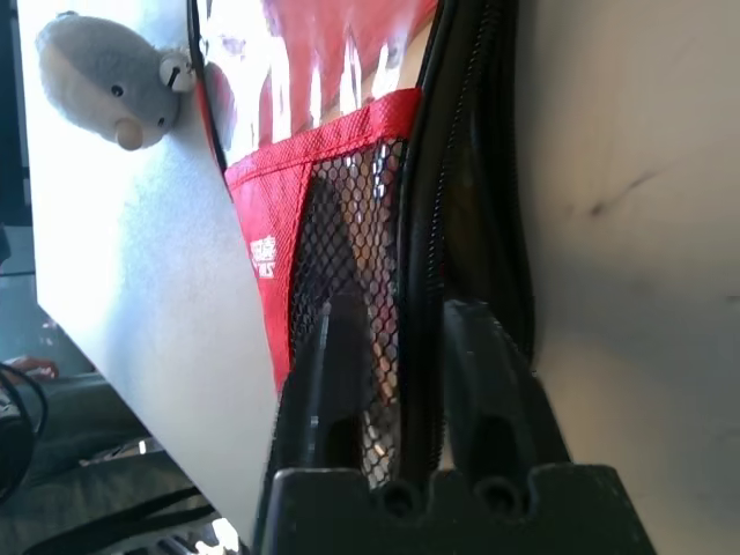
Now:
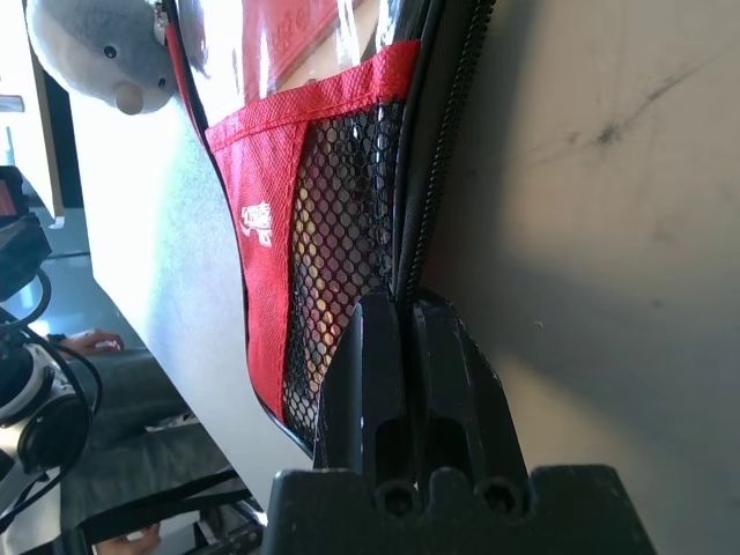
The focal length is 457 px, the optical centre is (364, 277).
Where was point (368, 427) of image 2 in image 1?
on the gripper
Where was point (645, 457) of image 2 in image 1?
hidden
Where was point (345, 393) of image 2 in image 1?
on the gripper
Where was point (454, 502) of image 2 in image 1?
on the gripper
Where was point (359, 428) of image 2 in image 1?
on the gripper
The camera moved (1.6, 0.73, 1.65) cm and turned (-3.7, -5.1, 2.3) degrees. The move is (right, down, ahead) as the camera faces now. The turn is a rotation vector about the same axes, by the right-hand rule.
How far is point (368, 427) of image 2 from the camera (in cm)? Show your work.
Same point in image 1: it moves with the camera, so can't triangulate
Estimated depth ~ 8.1 cm
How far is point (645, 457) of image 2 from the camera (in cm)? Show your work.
Same point in image 1: hidden, so can't triangulate
Estimated depth ~ 11.2 cm
